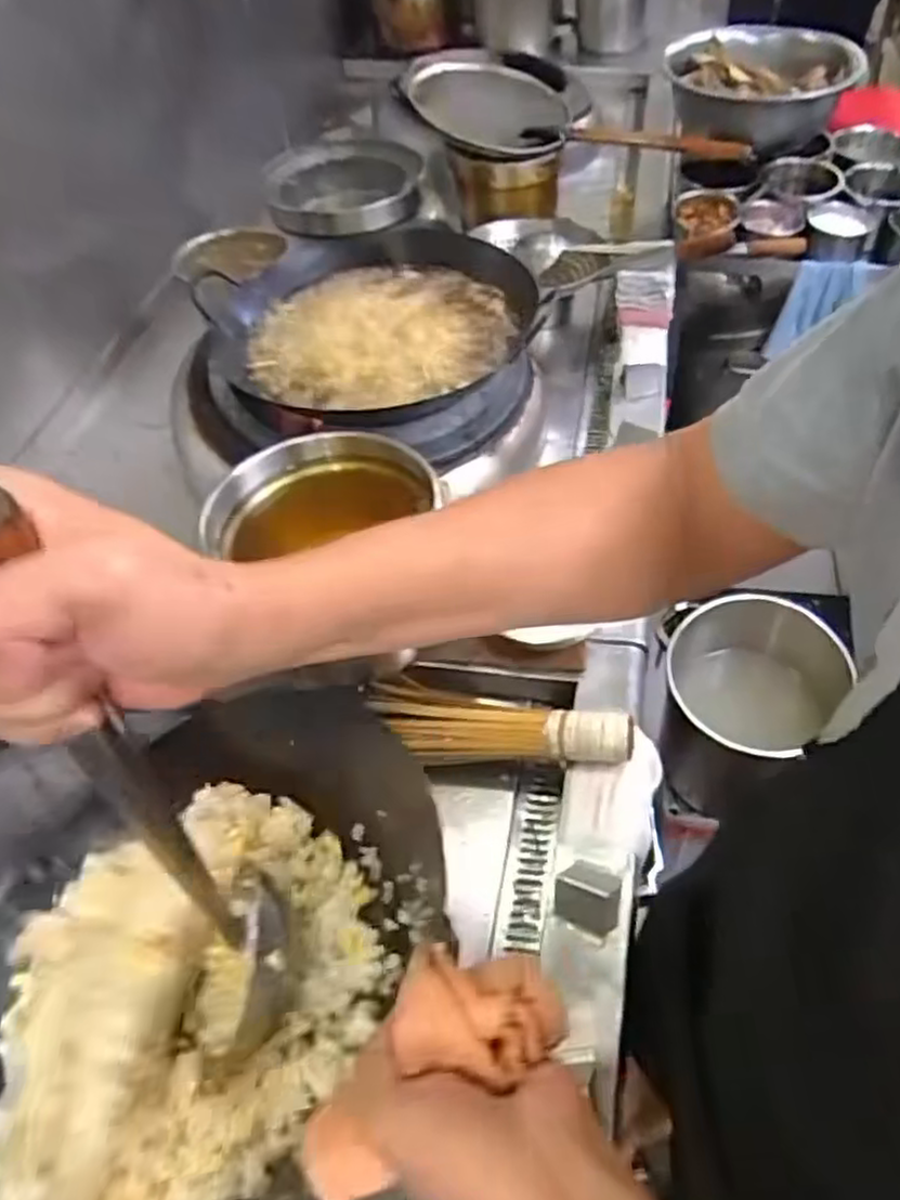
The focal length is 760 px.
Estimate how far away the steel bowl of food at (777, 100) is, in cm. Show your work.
Edges: (665, 73), (867, 73)
Actual span ≈ 36.2 cm
Span in pixels = 867 − 665 = 202 px
Depth = focal length × actual span / span in pixels = 760 × 36.2 / 202 = 136.2 cm
